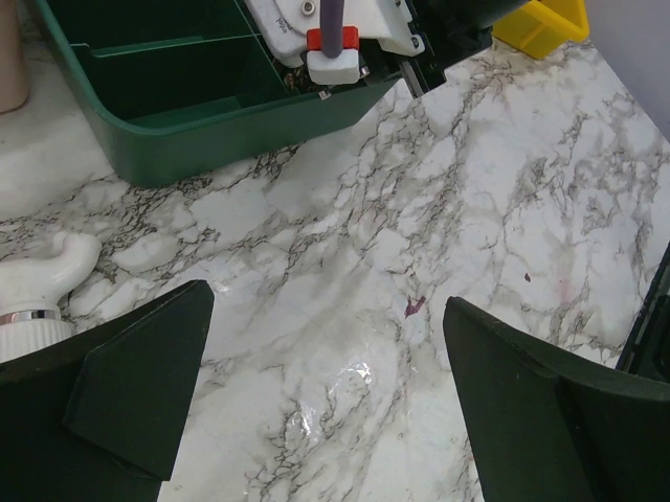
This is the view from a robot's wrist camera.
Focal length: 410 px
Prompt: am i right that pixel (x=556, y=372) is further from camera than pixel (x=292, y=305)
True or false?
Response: false

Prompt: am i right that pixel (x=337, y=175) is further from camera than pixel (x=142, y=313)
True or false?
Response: true

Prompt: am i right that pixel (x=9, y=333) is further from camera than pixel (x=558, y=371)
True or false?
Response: true

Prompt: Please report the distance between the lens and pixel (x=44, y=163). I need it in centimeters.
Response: Roughly 25.9 centimeters from the viewpoint.

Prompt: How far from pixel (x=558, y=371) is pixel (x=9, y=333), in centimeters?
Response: Around 23.5 centimeters, point to point.

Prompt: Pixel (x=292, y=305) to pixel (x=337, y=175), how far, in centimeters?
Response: Close to 12.3 centimeters.

